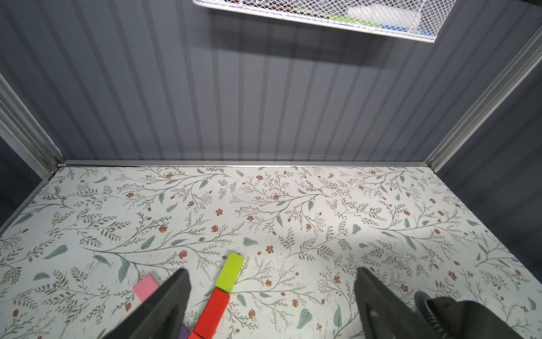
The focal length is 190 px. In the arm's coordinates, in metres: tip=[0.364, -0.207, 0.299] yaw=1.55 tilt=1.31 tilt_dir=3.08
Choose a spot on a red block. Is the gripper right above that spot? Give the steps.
Red block: at (211, 315)
Going straight down, the gripper lands: below the picture
Offset right in the picture ≈ -0.054 m
Offset up in the picture ≈ 0.041 m
Picture right, in the arm's axes = (cos(yaw), sin(yaw)) = (cos(1.55), sin(1.55)) = (0.021, 1.000)
Picture up, in the arm's axes = (-sin(yaw), cos(yaw)) = (-1.000, 0.021)
Move = offset right · picture right + offset up · picture up = -0.054 · (0.021, 1.000) + 0.041 · (-1.000, 0.021) = (-0.042, -0.053) m
Goal = tip + move = (0.364, -0.207) + (-0.042, -0.053) = (0.322, -0.260) m
Length of the move = √((-0.042)² + (-0.053)²) = 0.068 m
Lined up (within 0.02 m)? 0.068 ≥ 0.02, so no
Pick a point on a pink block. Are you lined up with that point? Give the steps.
Pink block: at (145, 287)
Going straight down, the gripper lands: below the picture
Offset right in the picture ≈ -0.169 m
Offset up in the picture ≈ 0.075 m
Picture right, in the arm's axes = (cos(yaw), sin(yaw)) = (cos(1.55), sin(1.55)) = (0.021, 1.000)
Picture up, in the arm's axes = (-sin(yaw), cos(yaw)) = (-1.000, 0.021)
Move = offset right · picture right + offset up · picture up = -0.169 · (0.021, 1.000) + 0.075 · (-1.000, 0.021) = (-0.079, -0.167) m
Goal = tip + move = (0.364, -0.207) + (-0.079, -0.167) = (0.285, -0.374) m
Length of the move = √((-0.079)² + (-0.167)²) = 0.185 m
Lined up (within 0.02 m)? 0.185 ≥ 0.02, so no
